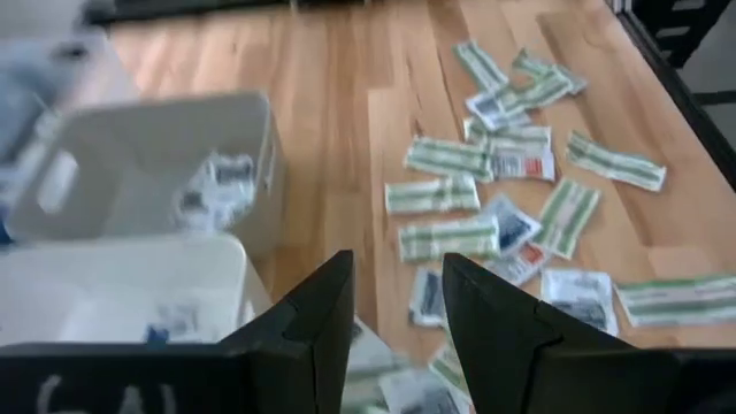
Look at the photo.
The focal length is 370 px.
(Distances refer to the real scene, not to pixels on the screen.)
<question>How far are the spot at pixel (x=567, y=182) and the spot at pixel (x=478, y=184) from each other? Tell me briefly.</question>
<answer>About 80 mm apart.</answer>
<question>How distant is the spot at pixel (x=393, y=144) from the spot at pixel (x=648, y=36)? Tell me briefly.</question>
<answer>~336 mm</answer>
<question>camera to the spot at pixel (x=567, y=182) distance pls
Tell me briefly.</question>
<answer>It's roughly 340 mm from the lens.</answer>
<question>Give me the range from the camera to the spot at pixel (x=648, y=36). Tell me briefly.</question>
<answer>The depth is 434 mm.</answer>
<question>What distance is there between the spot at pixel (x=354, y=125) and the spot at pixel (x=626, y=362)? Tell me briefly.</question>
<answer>It comes to 382 mm.</answer>
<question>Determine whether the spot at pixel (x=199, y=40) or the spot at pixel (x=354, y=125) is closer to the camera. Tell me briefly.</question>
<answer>Closer: the spot at pixel (x=354, y=125)</answer>
